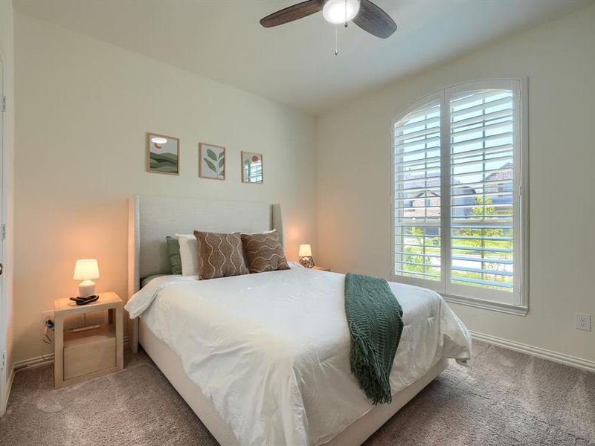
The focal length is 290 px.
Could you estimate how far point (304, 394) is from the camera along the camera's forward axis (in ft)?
3.59

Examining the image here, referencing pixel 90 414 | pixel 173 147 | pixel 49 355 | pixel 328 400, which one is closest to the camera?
pixel 328 400

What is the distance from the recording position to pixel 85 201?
2.50 meters

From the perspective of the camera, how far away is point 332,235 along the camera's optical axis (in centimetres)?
428

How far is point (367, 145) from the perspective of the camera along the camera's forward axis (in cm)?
381

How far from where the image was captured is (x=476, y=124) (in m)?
2.91

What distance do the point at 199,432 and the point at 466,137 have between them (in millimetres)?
3305

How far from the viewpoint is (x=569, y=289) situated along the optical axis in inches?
97.5

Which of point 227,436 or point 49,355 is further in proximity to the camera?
point 49,355

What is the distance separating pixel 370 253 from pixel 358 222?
44 centimetres

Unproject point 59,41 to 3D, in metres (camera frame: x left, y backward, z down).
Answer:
(2.04, -2.38, -1.56)

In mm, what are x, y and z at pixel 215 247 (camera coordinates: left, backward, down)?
(734, -2524, 214)

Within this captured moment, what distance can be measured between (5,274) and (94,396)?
98 cm

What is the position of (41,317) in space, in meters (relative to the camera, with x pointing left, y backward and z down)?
(2.12, -2.29, 0.78)

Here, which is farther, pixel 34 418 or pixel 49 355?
pixel 49 355

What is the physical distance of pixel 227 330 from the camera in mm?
1383

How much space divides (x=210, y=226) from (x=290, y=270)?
3.41 ft

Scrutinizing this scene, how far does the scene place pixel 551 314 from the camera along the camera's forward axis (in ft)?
8.38

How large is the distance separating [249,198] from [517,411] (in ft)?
10.0

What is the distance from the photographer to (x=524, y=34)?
266cm

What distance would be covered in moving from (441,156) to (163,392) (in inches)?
129

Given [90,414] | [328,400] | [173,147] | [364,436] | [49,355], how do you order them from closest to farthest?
[328,400]
[364,436]
[90,414]
[49,355]
[173,147]

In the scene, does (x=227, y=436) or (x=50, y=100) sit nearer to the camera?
(x=227, y=436)
